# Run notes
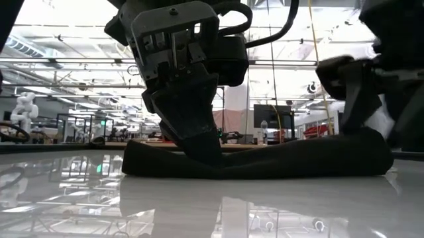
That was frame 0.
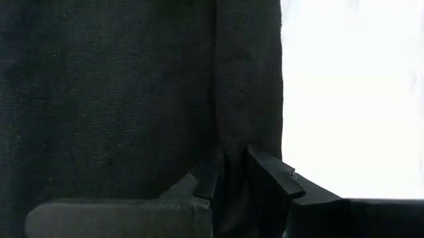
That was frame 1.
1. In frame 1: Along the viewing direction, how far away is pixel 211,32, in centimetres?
The z-distance from the camera to pixel 211,32 is 11.3 centimeters.
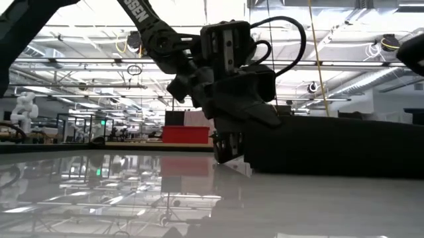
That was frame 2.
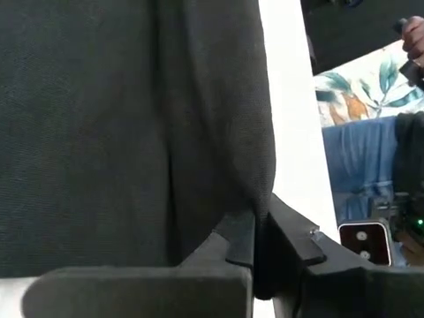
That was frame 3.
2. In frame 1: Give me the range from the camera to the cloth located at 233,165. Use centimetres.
The range from the camera to the cloth located at 233,165 is 9.9 centimeters.
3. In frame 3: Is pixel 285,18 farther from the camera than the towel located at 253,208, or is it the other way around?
Between pixel 285,18 and the towel located at 253,208, the greater distance from the camera belongs to pixel 285,18.
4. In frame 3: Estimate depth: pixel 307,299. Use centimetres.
By my estimate, pixel 307,299 is 5.4 centimeters from the camera.
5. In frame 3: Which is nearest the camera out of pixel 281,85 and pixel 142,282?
In the depth comparison of pixel 281,85 and pixel 142,282, the closer one is pixel 142,282.
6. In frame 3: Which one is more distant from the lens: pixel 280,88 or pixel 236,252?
As for pixel 280,88 and pixel 236,252, the farther away is pixel 280,88.
